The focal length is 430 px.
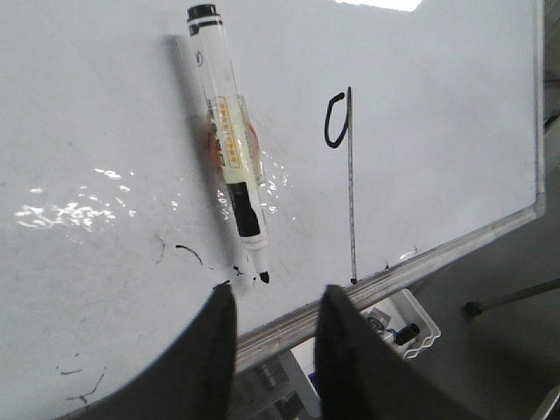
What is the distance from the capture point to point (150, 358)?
0.665ft

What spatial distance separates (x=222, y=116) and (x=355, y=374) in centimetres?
14.7

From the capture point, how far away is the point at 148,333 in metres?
0.20

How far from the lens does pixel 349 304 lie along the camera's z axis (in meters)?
0.10

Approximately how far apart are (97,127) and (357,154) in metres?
0.18

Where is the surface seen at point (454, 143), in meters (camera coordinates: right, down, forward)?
(0.159, -0.044, 0.396)

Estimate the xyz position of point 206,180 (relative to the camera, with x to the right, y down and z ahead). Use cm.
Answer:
(-3.8, -0.6, 22.0)

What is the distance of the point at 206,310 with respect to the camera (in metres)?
0.10

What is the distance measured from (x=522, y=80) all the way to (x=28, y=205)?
0.52 meters

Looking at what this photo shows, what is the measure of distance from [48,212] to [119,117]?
0.159ft

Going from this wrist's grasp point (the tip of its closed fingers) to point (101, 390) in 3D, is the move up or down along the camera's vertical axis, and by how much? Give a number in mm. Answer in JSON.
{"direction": "down", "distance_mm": 53}

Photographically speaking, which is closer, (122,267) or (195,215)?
(122,267)

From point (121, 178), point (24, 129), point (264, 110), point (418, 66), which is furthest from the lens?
point (418, 66)

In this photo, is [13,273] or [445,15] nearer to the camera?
[13,273]

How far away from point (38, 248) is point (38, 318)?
27mm

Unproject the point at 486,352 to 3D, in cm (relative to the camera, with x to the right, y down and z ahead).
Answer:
(80.3, 62.2, 169.7)

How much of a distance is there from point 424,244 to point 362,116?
13.6cm

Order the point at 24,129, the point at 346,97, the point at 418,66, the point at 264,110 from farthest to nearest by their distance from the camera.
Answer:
the point at 418,66
the point at 346,97
the point at 264,110
the point at 24,129

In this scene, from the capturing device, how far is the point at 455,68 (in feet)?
1.27

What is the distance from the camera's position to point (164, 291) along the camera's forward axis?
0.679 ft

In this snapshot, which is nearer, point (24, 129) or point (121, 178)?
point (24, 129)

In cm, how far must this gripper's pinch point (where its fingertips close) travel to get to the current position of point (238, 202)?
10.0

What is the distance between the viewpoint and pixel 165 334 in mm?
208

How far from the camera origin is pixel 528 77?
0.51m

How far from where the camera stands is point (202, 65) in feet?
0.64

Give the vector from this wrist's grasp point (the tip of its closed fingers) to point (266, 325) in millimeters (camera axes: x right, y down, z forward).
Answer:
(-8, 44, 135)

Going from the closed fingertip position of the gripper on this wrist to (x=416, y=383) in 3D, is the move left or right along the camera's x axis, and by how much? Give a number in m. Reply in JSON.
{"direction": "right", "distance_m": 0.023}
